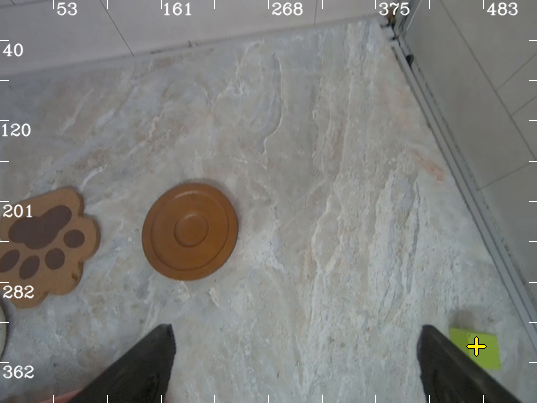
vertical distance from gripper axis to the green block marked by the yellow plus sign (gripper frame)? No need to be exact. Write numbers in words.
down by fifteen centimetres

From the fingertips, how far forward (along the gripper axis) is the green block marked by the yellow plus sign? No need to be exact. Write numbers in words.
ten centimetres

